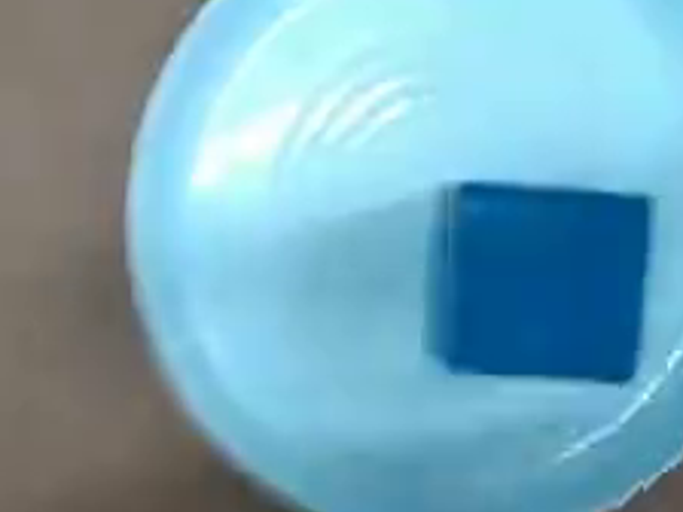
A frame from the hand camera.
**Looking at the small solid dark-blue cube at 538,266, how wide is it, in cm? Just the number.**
5.3

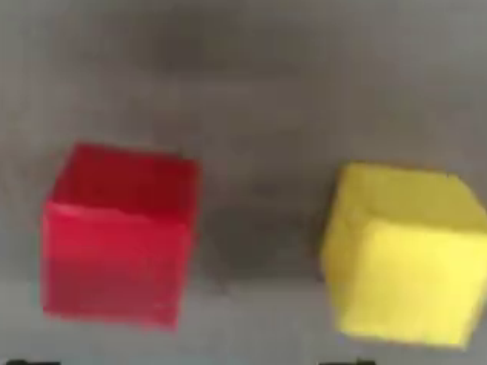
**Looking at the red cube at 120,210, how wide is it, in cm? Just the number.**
4.8

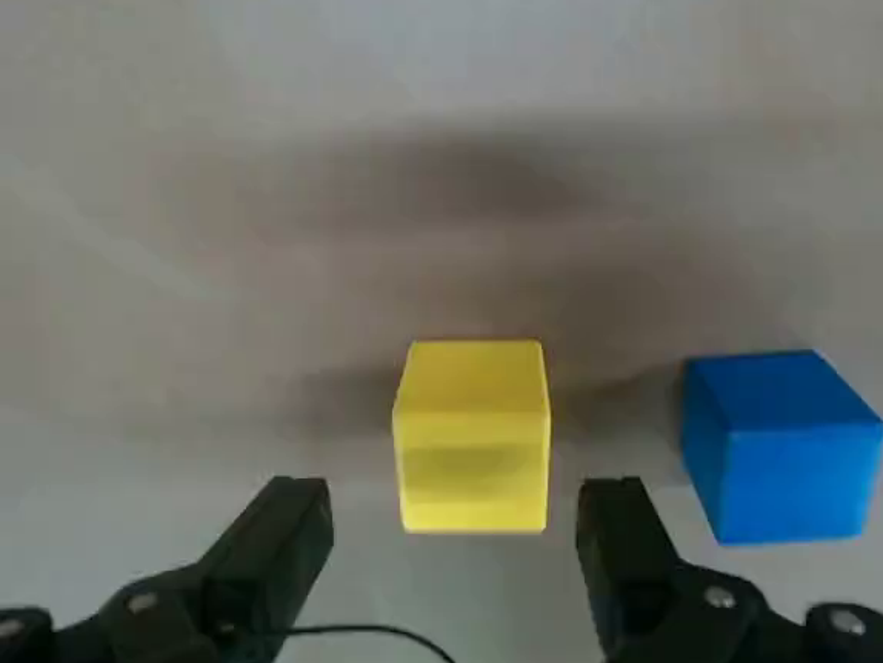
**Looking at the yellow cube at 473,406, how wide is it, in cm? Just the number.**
4.7

